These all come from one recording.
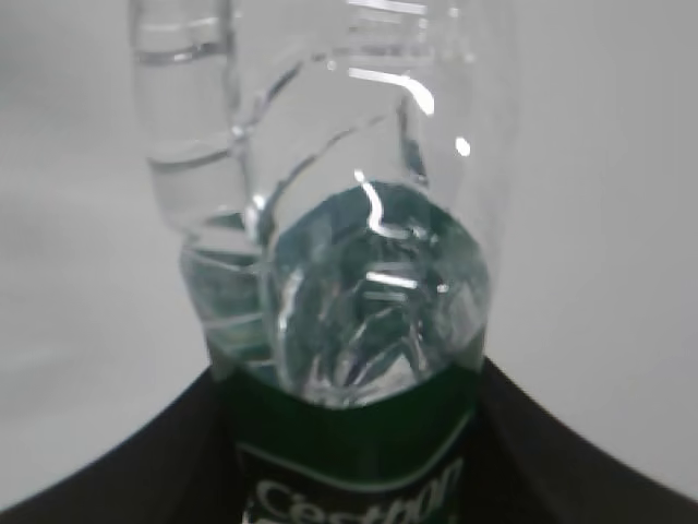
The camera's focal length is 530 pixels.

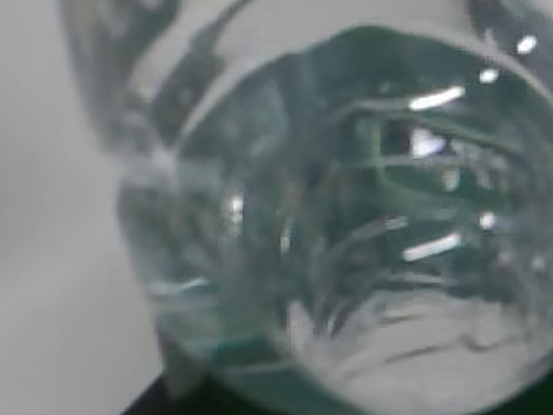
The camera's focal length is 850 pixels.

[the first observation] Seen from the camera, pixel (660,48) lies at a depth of 0.43 meters.
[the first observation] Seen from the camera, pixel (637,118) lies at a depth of 0.44 meters.
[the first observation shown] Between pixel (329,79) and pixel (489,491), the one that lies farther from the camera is pixel (329,79).
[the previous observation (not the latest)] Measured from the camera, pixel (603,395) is 0.45 meters away.
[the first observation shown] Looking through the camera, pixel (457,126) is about 0.36 meters away.
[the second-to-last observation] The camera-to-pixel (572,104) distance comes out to 0.44 meters.
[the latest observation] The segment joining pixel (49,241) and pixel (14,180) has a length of 0.02 meters.
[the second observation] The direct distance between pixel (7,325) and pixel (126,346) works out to 0.03 meters.
